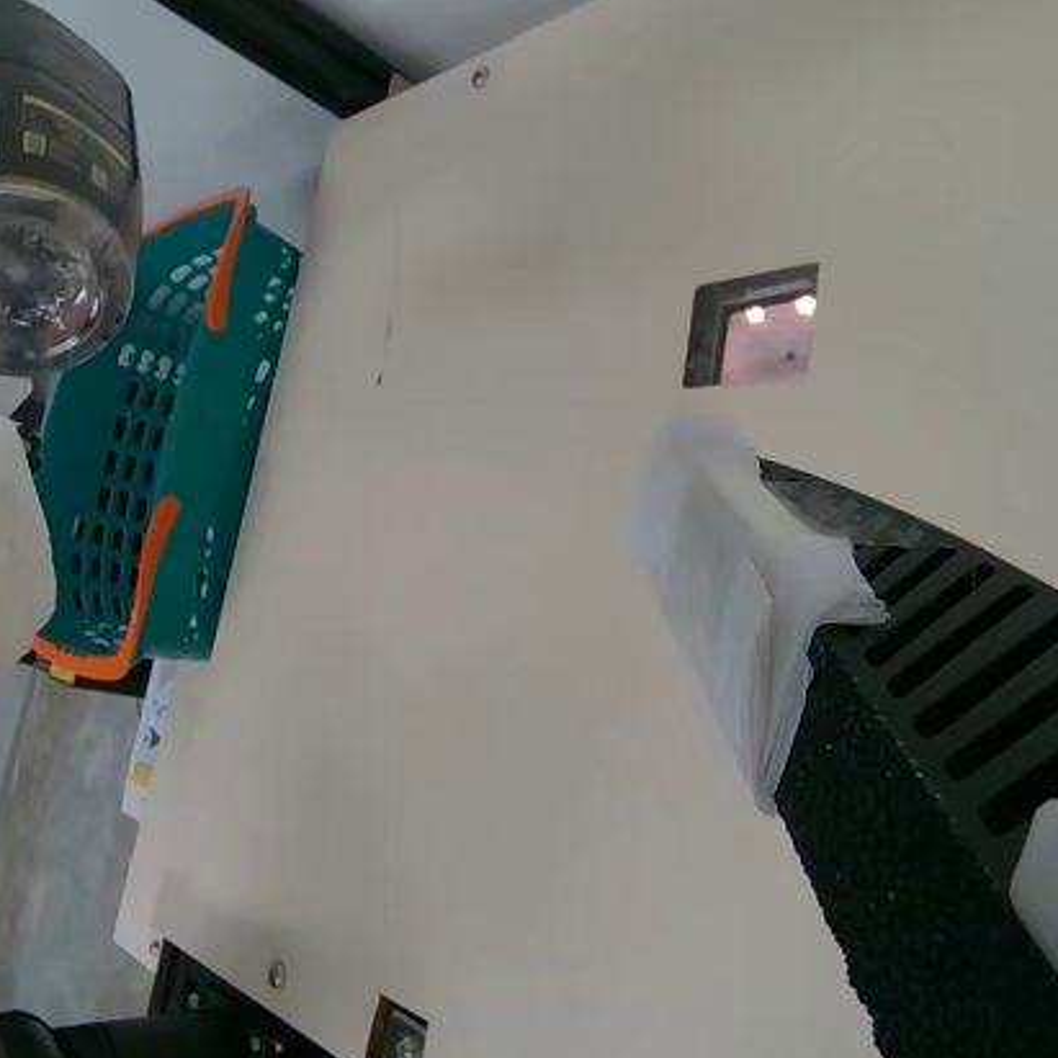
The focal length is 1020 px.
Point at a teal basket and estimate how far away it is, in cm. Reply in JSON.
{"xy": [212, 361], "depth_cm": 72.6}
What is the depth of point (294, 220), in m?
1.074
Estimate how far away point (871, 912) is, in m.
0.074
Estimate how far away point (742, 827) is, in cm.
38.8
